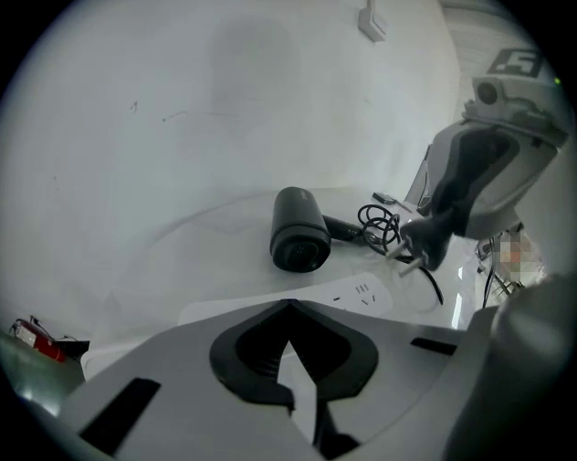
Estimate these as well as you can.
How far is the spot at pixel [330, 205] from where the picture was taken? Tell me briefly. That's 34.5 cm.
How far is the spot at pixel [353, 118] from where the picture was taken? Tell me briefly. That's 32.7 cm.
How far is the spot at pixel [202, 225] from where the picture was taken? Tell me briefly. That's 22.0 cm.
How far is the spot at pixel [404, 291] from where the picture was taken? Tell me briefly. That's 17.1 cm.
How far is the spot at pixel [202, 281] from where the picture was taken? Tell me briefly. That's 14.5 cm.
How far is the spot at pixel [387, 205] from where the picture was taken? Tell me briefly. That's 43.7 cm.
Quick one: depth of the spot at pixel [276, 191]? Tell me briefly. About 36.9 cm.
